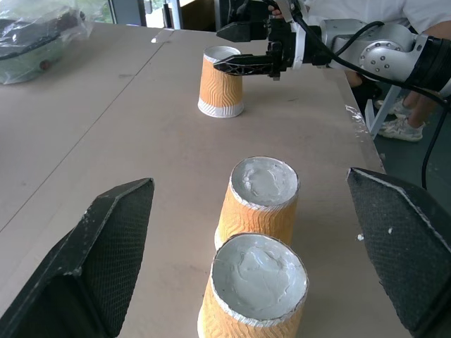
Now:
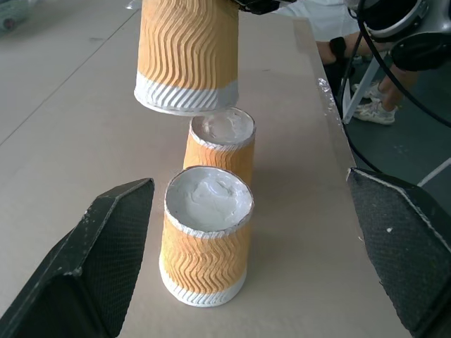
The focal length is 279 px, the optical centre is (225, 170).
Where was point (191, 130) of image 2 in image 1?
[231, 188]
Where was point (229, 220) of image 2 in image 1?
[283, 303]
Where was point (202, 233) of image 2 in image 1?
[256, 321]
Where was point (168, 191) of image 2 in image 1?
[213, 266]
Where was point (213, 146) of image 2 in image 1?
[257, 207]
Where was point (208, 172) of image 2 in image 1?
[254, 240]
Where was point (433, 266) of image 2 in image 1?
on the gripper
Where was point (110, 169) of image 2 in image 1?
hidden
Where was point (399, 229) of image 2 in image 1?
on the gripper
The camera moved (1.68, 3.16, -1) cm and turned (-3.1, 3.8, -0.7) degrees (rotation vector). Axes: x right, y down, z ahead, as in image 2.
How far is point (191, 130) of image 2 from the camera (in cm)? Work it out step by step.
Match in image 1: (231, 188)
Lens distortion: small
With the camera's turn undone = (231, 188) rotated by (3.1, -3.8, 0.7) degrees = (212, 173)
Disparity in y = 173 − 130 = 43 px
Pixels from centre = 173 − 170 = 3 px
Depth = (focal length × move down − pixels from centre × move ahead) ÷ disparity = (279 × 3.16 − 3 × (-1)) ÷ 43 = (881.64 − (-3)) ÷ 43 = 884.64 ÷ 43 = 20.6 cm
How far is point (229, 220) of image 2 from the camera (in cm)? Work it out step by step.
Match in image 1: (283, 303)
Lens distortion: small
With the camera's turn undone = (283, 303) rotated by (3.1, -3.8, 0.7) degrees = (261, 284)
Disparity in y = 284 − 220 = 64 px
Pixels from centre = 284 − 170 = 114 px
Depth = (focal length × move down − pixels from centre × move ahead) ÷ disparity = (279 × 3.16 − 114 × (-1)) ÷ 64 = (881.64 − (-114)) ÷ 64 = 995.64 ÷ 64 = 15.6 cm
